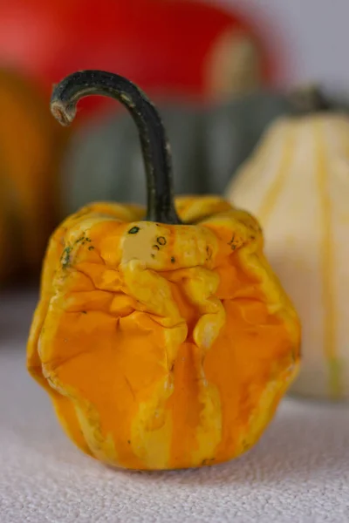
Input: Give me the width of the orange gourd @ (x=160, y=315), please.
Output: Around 7 centimetres
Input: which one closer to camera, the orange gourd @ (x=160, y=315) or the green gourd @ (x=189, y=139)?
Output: The orange gourd
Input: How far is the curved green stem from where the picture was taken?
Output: Around 32 centimetres
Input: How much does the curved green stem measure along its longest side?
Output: Around 5 centimetres
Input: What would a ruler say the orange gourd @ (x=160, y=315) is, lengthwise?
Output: Around 10 centimetres
